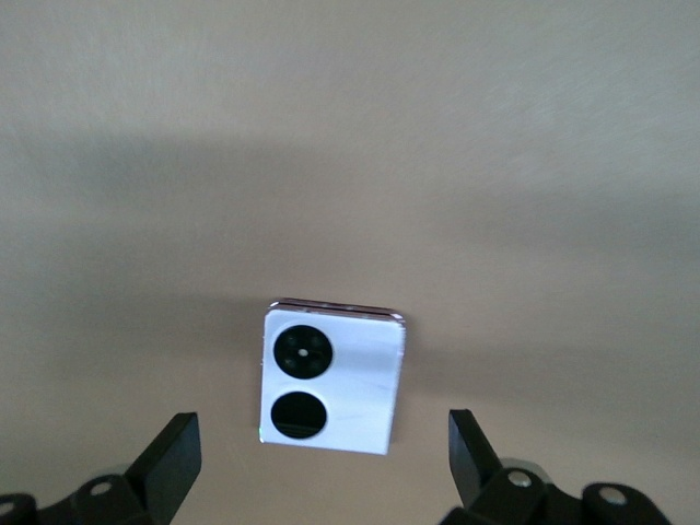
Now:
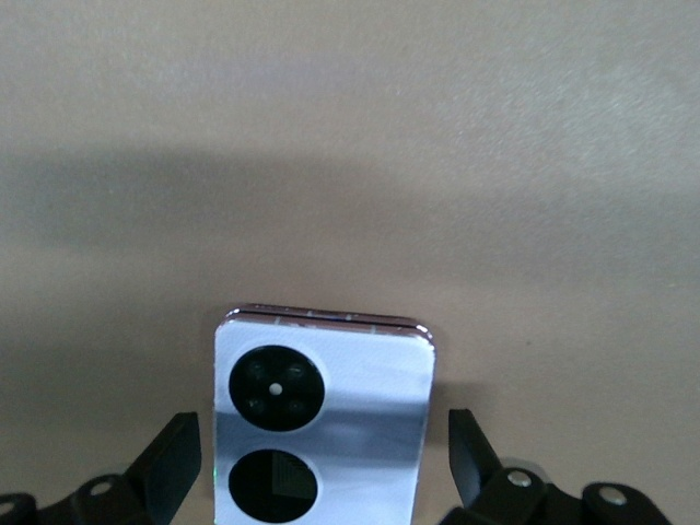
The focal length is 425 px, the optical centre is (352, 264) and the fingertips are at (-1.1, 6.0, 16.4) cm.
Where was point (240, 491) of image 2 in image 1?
[277, 418]
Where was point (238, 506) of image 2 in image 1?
[276, 428]
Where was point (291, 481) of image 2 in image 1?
[310, 411]
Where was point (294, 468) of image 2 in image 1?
[313, 403]
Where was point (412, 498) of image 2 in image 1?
[389, 423]
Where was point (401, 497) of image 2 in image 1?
[381, 423]
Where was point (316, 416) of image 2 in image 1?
[328, 369]
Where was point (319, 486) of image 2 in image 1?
[328, 414]
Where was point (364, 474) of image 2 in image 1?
[358, 407]
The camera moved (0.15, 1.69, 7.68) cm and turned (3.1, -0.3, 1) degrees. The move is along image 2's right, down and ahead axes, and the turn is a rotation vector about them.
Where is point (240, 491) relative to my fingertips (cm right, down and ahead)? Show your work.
Same point in image 1: (277, 418)
Lens distortion: small
Without the rotation = (277, 418) rotated by (-3.1, 0.3, -1) degrees = (281, 446)
Shift in y = 446 - 491 = -45 px
Pixels from centre = 446 - 264 = 182 px
Depth = (focal length * move down - pixels from centre * move ahead) / shift = (425 * 1.69 - 182 * 7.68) / (-45) = (718.25 - 1397.76) / (-45) = -679.51 / (-45) = 15.1 cm
Right of the camera = (x - centre x) * depth / focal length = (240 - 352) * 15.1 / 425 = -4.0 cm
Down from the camera = (y - centre y) * depth / focal length = (491 - 264) * 15.1 / 425 = 8.1 cm
From the fingertips = (right, down, depth) - fingertips = (-4.0, 8.1, 15.1) - (-1.1, 6.0, 16.4) = (-2.9, 2.1, -1.3) cm
Would closing now pinch that exact spot? no
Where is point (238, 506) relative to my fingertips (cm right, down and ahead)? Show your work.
Same point in image 1: (276, 428)
Lens distortion: small
Without the rotation = (276, 428) rotated by (-3.1, 0.3, -1) degrees = (280, 456)
Shift in y = 456 - 506 = -50 px
Pixels from centre = 456 - 264 = 192 px
Depth = (focal length * move down - pixels from centre * move ahead) / shift = (425 * 1.69 - 192 * 7.68) / (-50) = (718.25 - 1474.56) / (-50) = -756.31 / (-50) = 15.1 cm
Right of the camera: about -4.1 cm
Down from the camera: about 8.8 cm
From the fingertips = (right, down, depth) - fingertips = (-4.1, 8.8, 15.1) - (-1.1, 6.0, 16.4) = (-3.0, 2.8, -1.3) cm
Would closing now pinch that exact spot? no
